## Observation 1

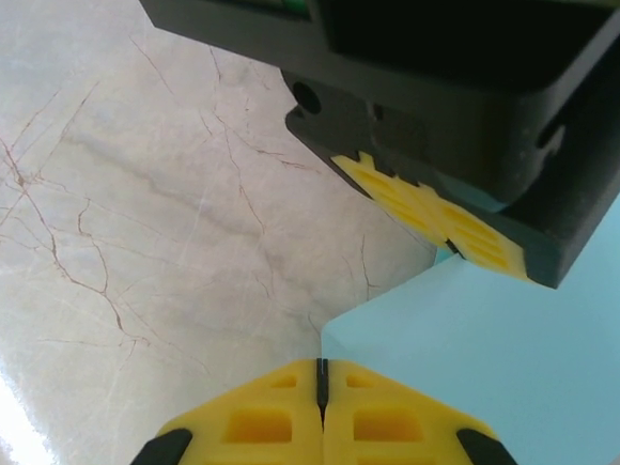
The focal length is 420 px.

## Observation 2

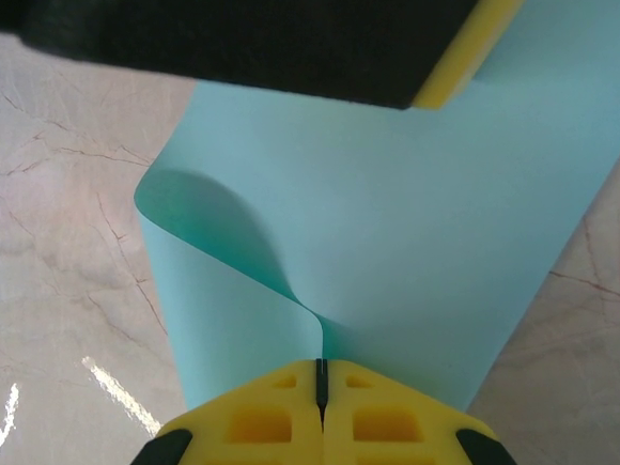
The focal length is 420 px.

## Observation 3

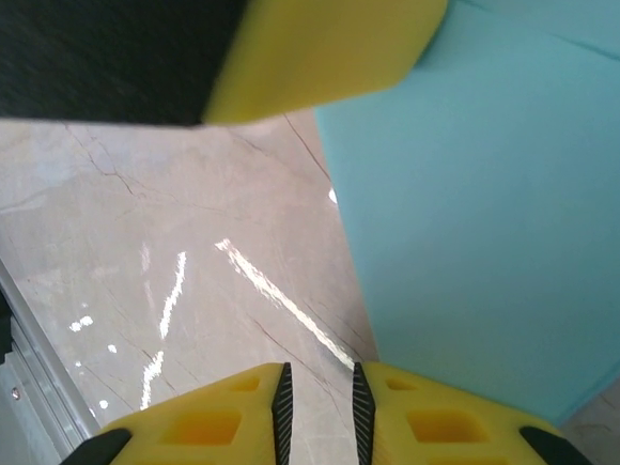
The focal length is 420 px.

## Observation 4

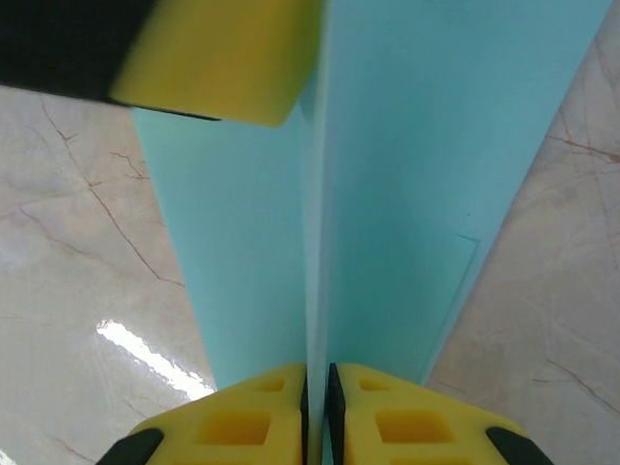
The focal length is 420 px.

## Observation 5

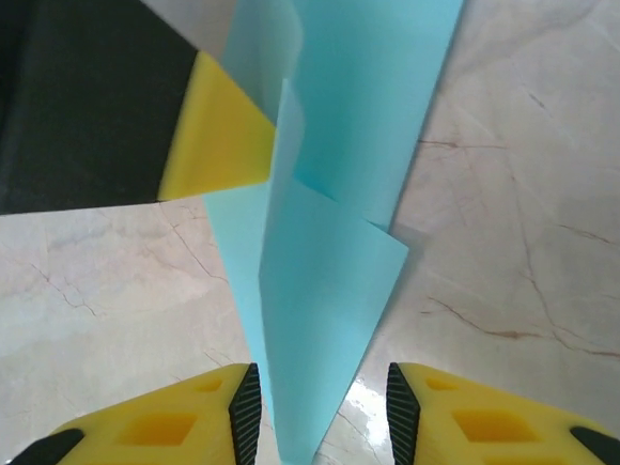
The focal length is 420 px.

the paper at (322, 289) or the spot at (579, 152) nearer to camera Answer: spot at (579, 152)
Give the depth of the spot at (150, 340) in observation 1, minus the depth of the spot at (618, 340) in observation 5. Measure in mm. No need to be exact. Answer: 26
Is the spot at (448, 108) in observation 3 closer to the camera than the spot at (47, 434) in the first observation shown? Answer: Yes.
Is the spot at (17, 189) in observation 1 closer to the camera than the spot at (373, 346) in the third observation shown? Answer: No.
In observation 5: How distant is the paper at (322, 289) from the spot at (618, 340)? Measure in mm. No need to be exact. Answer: 82
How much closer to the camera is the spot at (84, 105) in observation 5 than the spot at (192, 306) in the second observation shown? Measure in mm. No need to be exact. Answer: 23
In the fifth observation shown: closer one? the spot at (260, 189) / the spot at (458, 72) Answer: spot at (458, 72)
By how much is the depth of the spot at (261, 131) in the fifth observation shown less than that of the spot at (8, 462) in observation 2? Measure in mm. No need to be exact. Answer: 35
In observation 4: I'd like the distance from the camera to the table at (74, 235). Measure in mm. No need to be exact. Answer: 108
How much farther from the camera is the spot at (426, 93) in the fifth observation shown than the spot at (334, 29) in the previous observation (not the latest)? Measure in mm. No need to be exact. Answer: 29
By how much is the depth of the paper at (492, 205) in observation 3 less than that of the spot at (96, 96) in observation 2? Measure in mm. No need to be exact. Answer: 60
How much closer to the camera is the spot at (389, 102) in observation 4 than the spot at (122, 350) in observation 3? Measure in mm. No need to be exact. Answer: 93
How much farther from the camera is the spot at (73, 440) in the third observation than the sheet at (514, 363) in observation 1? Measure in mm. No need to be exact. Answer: 142
